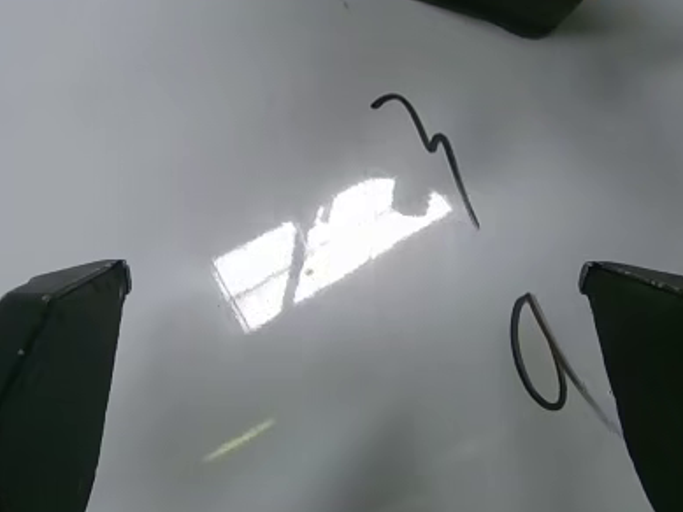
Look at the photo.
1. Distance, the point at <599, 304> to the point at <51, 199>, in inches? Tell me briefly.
~4.3 inches
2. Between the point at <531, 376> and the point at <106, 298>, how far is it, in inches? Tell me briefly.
~4.2 inches
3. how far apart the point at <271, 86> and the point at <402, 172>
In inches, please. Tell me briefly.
Looks like 1.6 inches.
